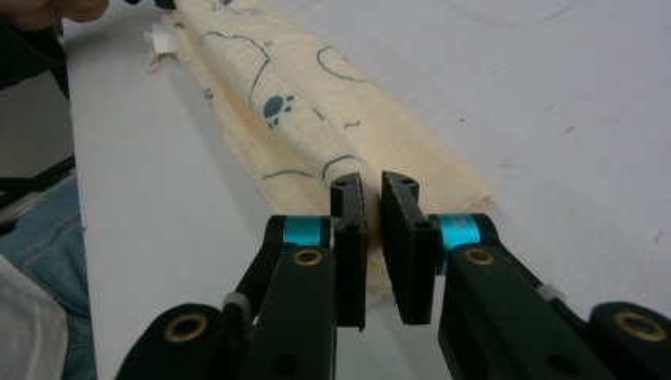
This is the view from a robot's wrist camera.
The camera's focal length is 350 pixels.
[request] Depth to pixel column 16, row 182, please.
A) 126.1cm B) 64.4cm C) 32.9cm D) 16.8cm
[reply] A) 126.1cm
[request] What depth would a depth sensor at the camera report for pixel column 214, row 179?
A) 19.1cm B) 7.9cm C) 12.3cm D) 29.5cm
[reply] A) 19.1cm
[request] What's the depth of pixel column 200, row 170 in this frame?
A) 9.4cm B) 41.5cm C) 4.5cm D) 19.8cm
[reply] D) 19.8cm
